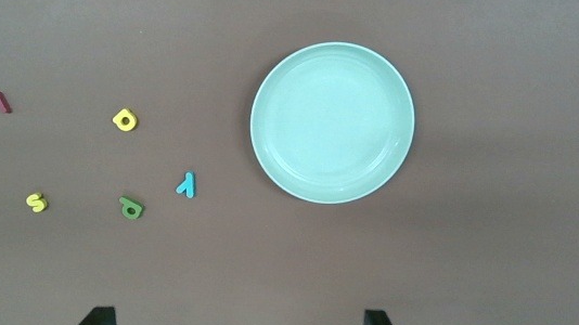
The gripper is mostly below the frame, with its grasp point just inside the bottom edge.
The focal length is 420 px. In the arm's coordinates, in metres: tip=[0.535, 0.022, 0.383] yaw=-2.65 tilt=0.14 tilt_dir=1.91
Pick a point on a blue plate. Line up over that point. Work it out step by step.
Blue plate: pixel (332, 109)
Where the gripper would land: (266, 138)
Error right in the image ≈ 0.083 m
Error up in the image ≈ 0.034 m
Image right, in the arm's axes = (cos(yaw), sin(yaw)) = (cos(-2.65), sin(-2.65)) = (-0.882, -0.472)
Image up, in the arm's axes = (-sin(yaw), cos(yaw)) = (0.472, -0.882)
Move = error right * image right + error up * image up = 0.083 * (-0.882, -0.472) + 0.034 * (0.472, -0.882) = (-0.057, -0.069) m
New position = tip + move = (0.535, 0.022) + (-0.057, -0.069) = (0.478, -0.047) m
Length of the move = sqrt((-0.057)^2 + (-0.069)^2) = 0.089 m
Lined up to begin with (within 0.02 m)? 0.089 >= 0.02, so no
